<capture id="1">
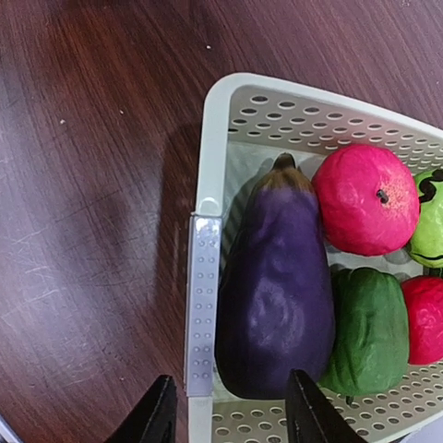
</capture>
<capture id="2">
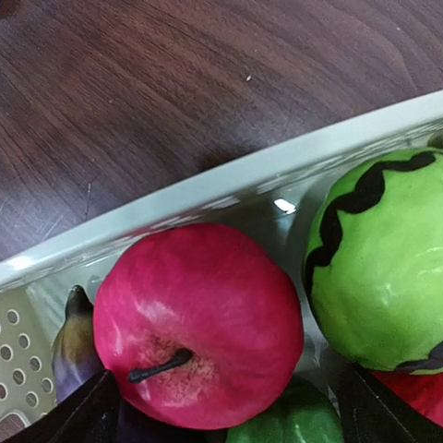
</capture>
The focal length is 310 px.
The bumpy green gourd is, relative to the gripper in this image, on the right.
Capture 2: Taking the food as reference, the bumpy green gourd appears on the right side in the photo.
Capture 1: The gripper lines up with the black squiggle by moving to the right.
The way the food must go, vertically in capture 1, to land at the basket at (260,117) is up.
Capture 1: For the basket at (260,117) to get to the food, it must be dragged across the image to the right.
